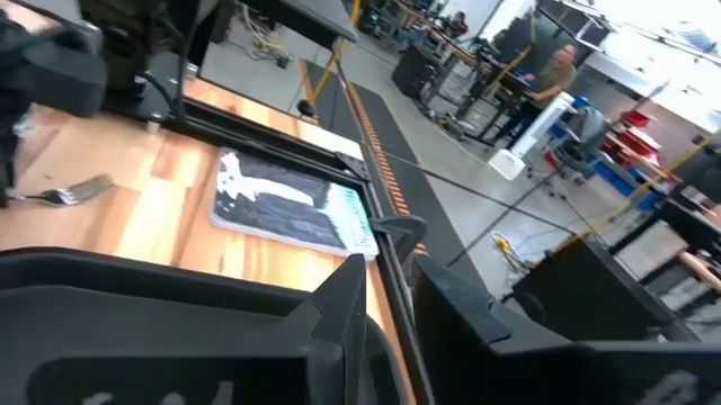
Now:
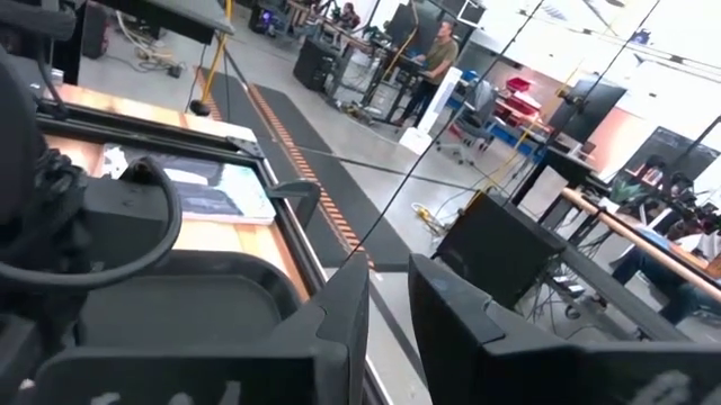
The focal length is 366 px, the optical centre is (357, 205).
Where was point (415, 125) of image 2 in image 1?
[508, 147]
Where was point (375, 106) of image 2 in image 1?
[469, 121]
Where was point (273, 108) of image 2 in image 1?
[367, 109]
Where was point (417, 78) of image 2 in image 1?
[520, 98]
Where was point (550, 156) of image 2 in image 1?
[668, 210]
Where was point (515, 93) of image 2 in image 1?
[630, 129]
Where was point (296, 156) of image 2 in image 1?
[382, 162]
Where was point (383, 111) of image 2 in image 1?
[477, 128]
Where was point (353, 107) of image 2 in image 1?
[446, 119]
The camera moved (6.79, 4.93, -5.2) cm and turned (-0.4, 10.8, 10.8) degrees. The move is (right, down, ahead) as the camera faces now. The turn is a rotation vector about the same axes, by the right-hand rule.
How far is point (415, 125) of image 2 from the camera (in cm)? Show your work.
Match in image 1: (508, 147)
Lens distortion: small
With the camera's turn undone = (508, 147) rotated by (0.4, -10.8, -10.8) degrees = (420, 128)
Disparity in x = 420 - 415 = 5 px, too small to triangulate
Estimated depth: about 468.5 cm
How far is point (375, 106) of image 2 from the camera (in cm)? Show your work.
Match in image 1: (469, 121)
Lens distortion: small
With the camera's turn undone = (469, 121) rotated by (0.4, -10.8, -10.8) degrees = (380, 109)
Disparity in x = 380 - 375 = 5 px, too small to triangulate
Estimated depth: about 465.3 cm
